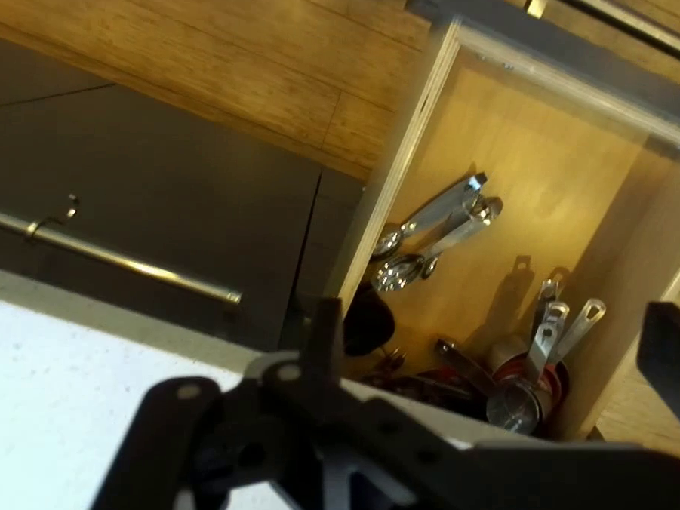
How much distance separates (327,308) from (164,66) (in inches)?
45.38

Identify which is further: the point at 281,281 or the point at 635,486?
the point at 281,281

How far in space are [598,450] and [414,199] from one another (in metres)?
0.426

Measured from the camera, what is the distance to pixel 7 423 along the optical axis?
0.408m

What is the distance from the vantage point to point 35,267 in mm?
424

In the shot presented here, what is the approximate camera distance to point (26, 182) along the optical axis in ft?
1.825

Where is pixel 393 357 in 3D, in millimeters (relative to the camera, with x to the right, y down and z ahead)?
(55, 105, 558)

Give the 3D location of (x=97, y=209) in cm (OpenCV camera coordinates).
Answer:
(-23.6, -4.5, 56.7)

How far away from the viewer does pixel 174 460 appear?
90mm

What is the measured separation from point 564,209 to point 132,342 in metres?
0.382

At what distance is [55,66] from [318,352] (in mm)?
1145

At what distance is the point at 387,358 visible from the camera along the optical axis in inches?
21.92

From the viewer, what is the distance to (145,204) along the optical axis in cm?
62.5

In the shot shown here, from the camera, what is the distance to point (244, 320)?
0.482 metres

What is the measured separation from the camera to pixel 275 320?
0.505m

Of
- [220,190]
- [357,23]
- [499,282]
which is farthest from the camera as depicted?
[357,23]

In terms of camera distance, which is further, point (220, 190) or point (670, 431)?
point (670, 431)

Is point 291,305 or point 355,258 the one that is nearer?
point 355,258

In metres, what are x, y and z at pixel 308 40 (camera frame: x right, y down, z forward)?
(-0.063, -0.439, 1.148)

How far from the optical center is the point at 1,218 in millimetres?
440

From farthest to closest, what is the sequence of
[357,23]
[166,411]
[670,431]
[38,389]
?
[670,431] > [357,23] > [38,389] > [166,411]

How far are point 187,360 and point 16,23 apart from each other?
41.89 inches

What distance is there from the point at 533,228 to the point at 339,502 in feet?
1.501
